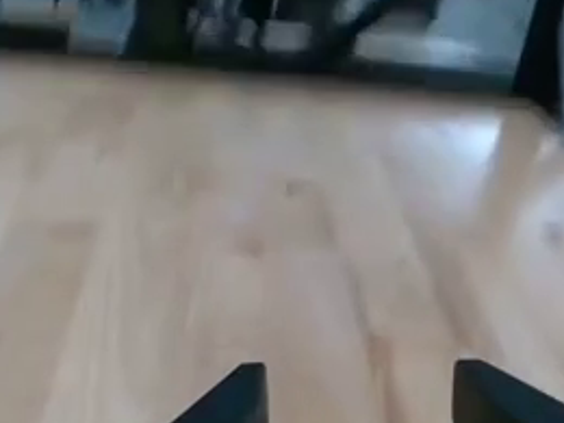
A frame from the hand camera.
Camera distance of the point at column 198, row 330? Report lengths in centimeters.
Approximately 33.0 cm.
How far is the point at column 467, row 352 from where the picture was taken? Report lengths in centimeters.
33.6 cm.
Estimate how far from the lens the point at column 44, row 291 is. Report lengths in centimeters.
Approximately 34.2 cm.
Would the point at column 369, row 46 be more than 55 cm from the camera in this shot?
yes
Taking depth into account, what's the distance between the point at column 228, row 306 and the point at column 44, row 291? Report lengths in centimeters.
approx 9.0 cm
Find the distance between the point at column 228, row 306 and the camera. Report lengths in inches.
I'd estimate 13.7 in.
